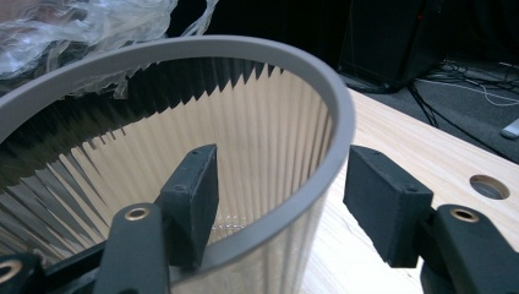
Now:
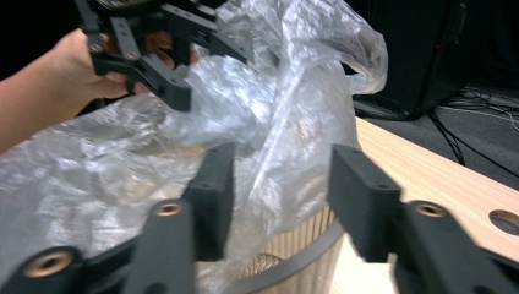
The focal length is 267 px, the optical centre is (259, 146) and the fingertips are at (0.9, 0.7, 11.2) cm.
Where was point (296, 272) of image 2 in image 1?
[260, 245]
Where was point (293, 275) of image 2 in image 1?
[255, 249]
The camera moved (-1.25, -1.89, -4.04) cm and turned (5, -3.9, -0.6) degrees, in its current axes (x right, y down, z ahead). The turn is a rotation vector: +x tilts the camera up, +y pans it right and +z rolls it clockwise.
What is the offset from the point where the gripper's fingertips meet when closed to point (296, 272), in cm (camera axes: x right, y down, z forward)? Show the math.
In image 1: (260, 245)
Lens distortion: small
Corrected for the turn = (260, 245) rotated by (-5, 3.9, 0.6) degrees = (277, 273)
Disparity in x = 277 - 296 = -19 px
Pixels from centre = 277 - 259 = 18 px
Depth = (focal length * move right - pixels from centre * move ahead) / disparity = (267 * (-1.25) - 18 * (-4.04)) / (-19) = (-333.75 - (-72.72)) / (-19) = -261.03 / (-19) = 13.7 cm
Right of the camera = (x - centre x) * depth / focal length = (296 - 259) * 13.7 / 267 = 1.9 cm
Down from the camera = (y - centre y) * depth / focal length = (272 - 146) * 13.7 / 267 = 6.5 cm
From the fingertips = (right, down, depth) - fingertips = (1.9, 6.5, 13.7) - (0.9, 0.7, 11.2) = (1.0, 5.8, 2.5) cm
Between the fingers? no
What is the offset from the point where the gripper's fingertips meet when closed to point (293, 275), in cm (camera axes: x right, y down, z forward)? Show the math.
In image 1: (255, 249)
Lens distortion: small
Corrected for the turn = (255, 249) rotated by (-5, 3.9, 0.6) degrees = (272, 277)
Disparity in x = 272 - 293 = -21 px
Pixels from centre = 272 - 259 = 13 px
Depth = (focal length * move right - pixels from centre * move ahead) / disparity = (267 * (-1.25) - 13 * (-4.04)) / (-21) = (-333.75 - (-52.52)) / (-21) = -281.23 / (-21) = 13.4 cm
Right of the camera = (x - centre x) * depth / focal length = (293 - 259) * 13.4 / 267 = 1.7 cm
Down from the camera = (y - centre y) * depth / focal length = (275 - 146) * 13.4 / 267 = 6.5 cm
From the fingertips = (right, down, depth) - fingertips = (1.7, 6.5, 13.4) - (0.9, 0.7, 11.2) = (0.8, 5.8, 2.2) cm
Between the fingers? no
